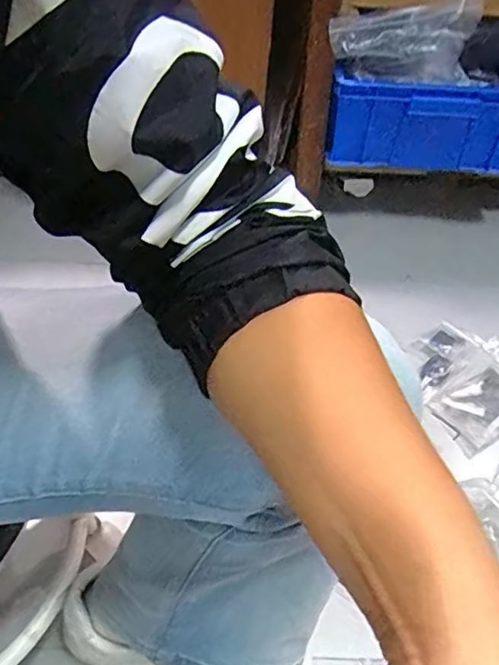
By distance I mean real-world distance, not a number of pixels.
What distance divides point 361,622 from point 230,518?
1.283 feet

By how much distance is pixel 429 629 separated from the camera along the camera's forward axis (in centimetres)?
15.5

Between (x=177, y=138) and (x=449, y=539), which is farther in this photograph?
(x=177, y=138)

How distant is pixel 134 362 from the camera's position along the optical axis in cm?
31.5

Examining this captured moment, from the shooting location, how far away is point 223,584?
0.385m

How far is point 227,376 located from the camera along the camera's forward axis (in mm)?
238

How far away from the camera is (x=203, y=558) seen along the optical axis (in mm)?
363

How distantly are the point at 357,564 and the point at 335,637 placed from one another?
489 millimetres

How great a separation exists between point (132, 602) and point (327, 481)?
1.066 feet

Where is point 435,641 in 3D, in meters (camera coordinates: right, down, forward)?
(0.049, 0.082, 0.152)

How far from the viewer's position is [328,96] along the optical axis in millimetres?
951

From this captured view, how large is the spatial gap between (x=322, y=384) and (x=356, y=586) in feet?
0.226

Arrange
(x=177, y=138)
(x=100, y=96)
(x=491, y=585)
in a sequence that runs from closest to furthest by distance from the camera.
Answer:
1. (x=491, y=585)
2. (x=100, y=96)
3. (x=177, y=138)

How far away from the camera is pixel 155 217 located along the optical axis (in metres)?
0.238

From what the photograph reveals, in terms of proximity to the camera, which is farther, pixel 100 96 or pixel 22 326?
pixel 22 326

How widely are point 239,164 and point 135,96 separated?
0.053 meters

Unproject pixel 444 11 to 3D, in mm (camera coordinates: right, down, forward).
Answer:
(270, -443, 816)

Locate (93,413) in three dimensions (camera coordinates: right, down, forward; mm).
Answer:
(-85, 45, 318)

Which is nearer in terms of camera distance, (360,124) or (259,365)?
(259,365)

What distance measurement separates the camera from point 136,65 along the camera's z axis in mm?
207

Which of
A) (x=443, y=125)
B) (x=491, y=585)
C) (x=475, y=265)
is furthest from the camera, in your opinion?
(x=475, y=265)

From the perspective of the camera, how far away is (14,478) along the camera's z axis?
346 millimetres

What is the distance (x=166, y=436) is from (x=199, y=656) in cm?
26.4
